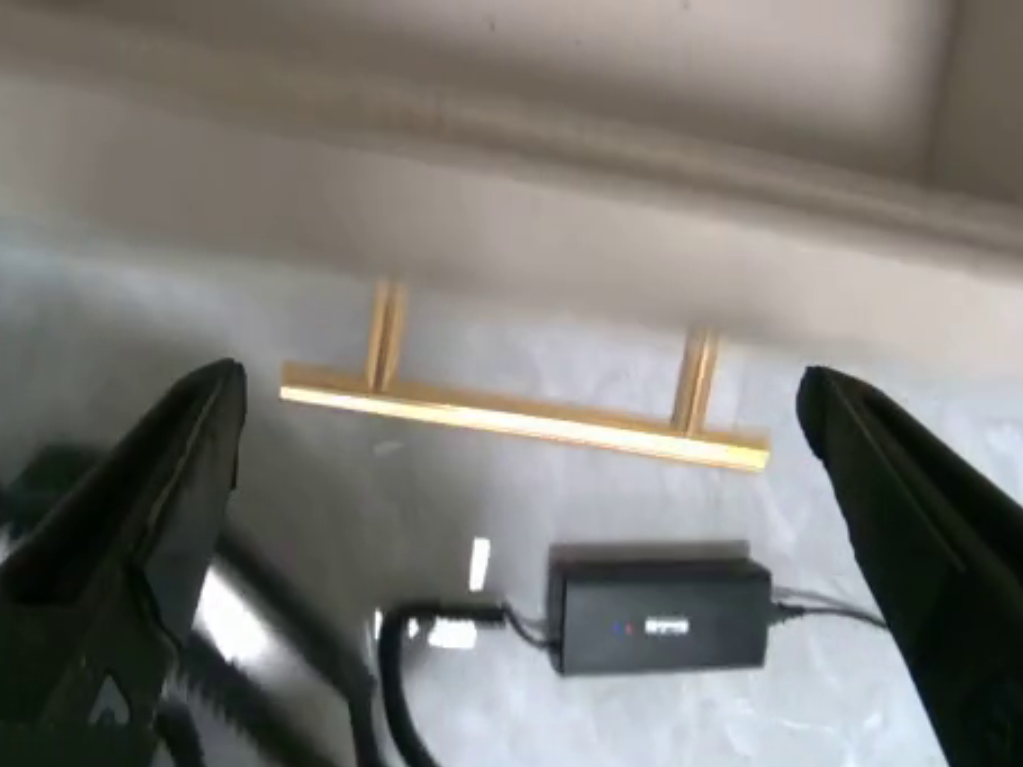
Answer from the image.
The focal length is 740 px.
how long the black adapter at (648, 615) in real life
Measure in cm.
I'd guess 21.3 centimeters.

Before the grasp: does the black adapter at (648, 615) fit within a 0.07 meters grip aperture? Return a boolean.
false

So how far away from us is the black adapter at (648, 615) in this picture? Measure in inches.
26.3 inches from the camera.

